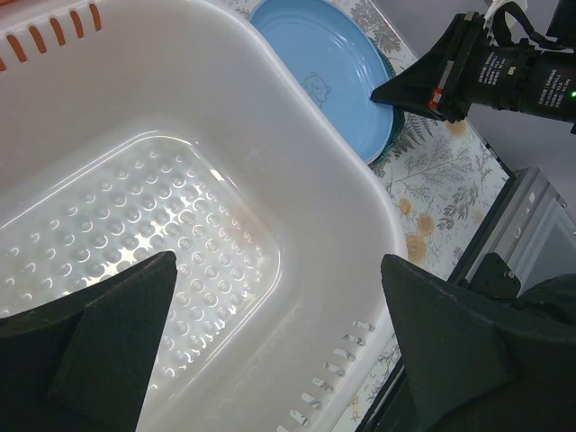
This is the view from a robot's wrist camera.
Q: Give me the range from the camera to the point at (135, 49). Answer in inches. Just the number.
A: 9.6
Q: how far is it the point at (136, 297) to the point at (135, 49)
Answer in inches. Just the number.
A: 8.0
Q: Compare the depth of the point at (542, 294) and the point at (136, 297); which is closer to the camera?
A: point at (136, 297)
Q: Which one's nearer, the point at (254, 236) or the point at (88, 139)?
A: point at (88, 139)
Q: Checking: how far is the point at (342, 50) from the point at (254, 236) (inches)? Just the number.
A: 9.8
